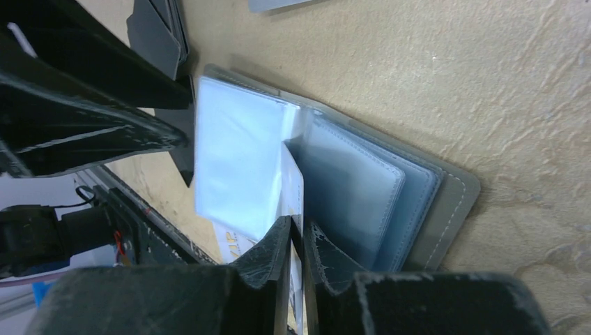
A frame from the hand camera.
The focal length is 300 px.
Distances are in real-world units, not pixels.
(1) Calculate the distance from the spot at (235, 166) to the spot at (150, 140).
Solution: Somewhere around 5.1 cm.
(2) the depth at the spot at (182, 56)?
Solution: Somewhere near 22.4 cm.
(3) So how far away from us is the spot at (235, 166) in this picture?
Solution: Close to 18.3 cm.
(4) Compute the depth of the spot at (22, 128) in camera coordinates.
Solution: Approximately 14.5 cm.
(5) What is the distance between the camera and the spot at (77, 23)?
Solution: I'd say 15.2 cm.
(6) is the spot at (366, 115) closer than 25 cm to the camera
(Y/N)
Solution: Y
